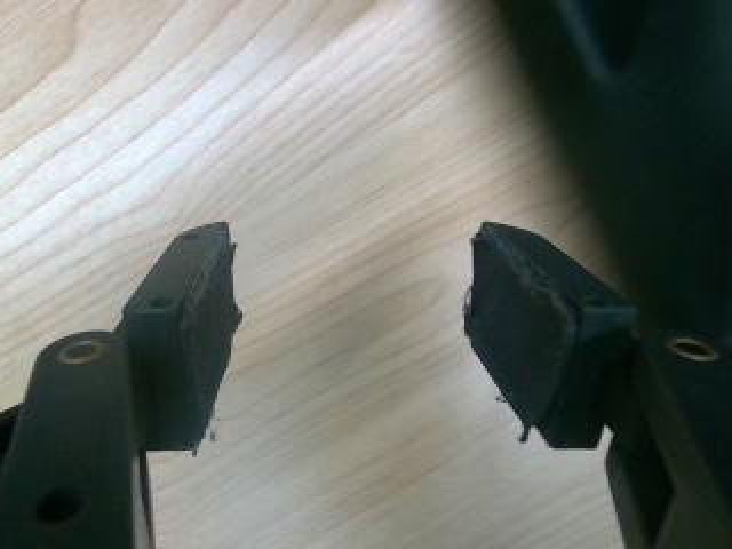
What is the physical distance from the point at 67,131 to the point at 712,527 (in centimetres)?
17.3

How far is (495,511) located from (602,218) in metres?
0.089

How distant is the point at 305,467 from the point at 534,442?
66 mm

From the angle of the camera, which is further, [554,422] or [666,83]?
[666,83]

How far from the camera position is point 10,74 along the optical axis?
14.7 cm

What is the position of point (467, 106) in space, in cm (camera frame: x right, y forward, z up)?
(3.0, 15.0, 5.0)

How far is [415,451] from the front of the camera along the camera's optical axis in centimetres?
14.5

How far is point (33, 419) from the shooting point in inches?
2.27

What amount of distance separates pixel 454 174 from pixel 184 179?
0.081 metres

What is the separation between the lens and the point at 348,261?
0.482 ft

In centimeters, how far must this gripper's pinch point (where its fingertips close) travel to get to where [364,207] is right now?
4.3

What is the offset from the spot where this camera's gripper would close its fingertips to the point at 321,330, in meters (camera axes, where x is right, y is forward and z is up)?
(-0.008, 0.038, -0.021)

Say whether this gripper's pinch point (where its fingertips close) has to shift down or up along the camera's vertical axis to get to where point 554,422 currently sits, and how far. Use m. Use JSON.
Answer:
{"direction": "down", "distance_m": 0.029}

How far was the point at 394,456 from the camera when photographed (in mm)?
145

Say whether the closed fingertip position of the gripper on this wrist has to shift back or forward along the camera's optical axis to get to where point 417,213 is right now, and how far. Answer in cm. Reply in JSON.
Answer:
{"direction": "forward", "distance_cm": 4.1}

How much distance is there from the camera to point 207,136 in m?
0.148

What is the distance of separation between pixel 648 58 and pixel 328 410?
13.6cm

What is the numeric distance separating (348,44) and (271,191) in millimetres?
50

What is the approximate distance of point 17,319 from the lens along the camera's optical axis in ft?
0.470

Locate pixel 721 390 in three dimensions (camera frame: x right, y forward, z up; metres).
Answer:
(0.047, 0.069, -0.015)

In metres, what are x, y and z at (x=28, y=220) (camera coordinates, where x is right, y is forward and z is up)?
(-0.105, 0.145, 0.017)

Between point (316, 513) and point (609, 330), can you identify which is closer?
point (609, 330)

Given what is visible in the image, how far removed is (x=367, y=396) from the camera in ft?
0.477

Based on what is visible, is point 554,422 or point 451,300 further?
point 451,300

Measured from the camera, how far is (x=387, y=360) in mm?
146
